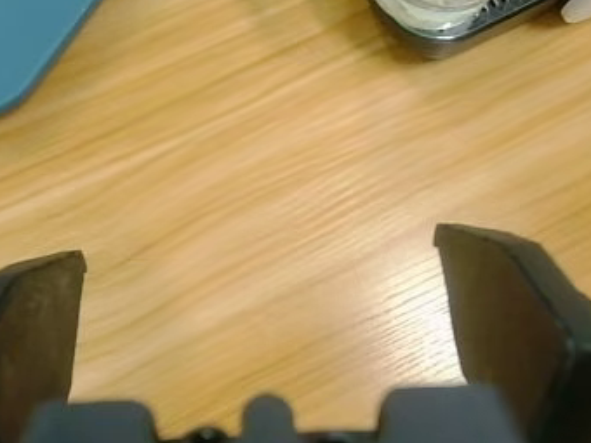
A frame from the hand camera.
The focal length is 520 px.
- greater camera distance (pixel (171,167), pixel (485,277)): Pixel (171,167).
